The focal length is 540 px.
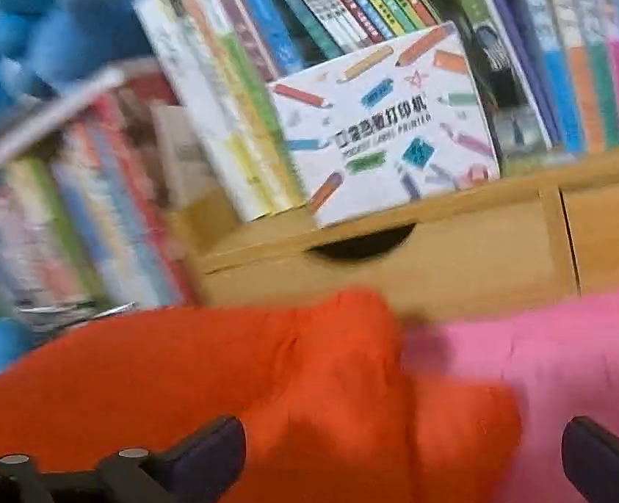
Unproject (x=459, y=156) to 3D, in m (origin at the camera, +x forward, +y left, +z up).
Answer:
(0.295, -0.082, 0.053)

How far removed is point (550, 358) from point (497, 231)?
8.7 cm

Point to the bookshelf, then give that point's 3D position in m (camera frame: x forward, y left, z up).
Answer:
(541, 229), at (0.289, -0.129, 0.014)

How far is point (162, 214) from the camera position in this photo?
386 millimetres

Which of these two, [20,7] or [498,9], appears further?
[20,7]

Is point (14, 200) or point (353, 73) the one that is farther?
point (14, 200)

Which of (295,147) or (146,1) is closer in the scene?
(295,147)

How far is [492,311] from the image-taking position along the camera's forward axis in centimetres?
31.4

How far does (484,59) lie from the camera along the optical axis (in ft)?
0.98

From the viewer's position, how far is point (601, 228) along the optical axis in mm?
274

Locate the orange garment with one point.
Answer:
(262, 413)

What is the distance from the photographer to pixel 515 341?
0.857 ft

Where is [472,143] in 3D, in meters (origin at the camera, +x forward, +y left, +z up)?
(0.291, -0.088, 0.061)

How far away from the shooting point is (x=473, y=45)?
0.30m

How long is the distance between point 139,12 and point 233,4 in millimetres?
84

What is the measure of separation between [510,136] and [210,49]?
22.7 cm

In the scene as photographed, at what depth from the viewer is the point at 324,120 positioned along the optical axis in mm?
312

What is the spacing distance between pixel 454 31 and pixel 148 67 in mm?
235

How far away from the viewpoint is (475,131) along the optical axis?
0.29m
